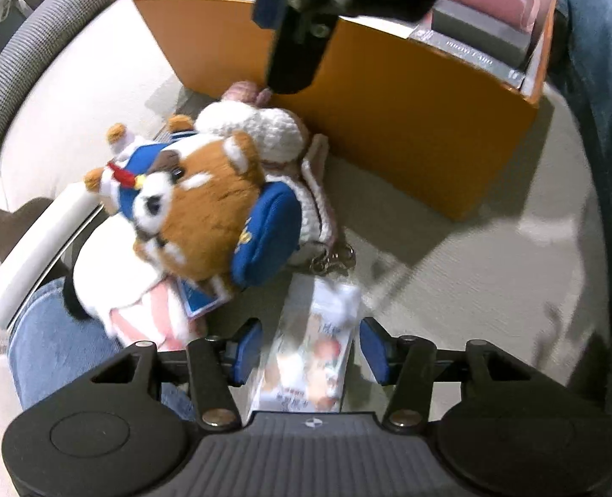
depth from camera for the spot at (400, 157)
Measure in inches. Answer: 8.1
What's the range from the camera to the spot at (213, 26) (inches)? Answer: 7.1
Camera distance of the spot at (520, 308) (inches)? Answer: 7.9
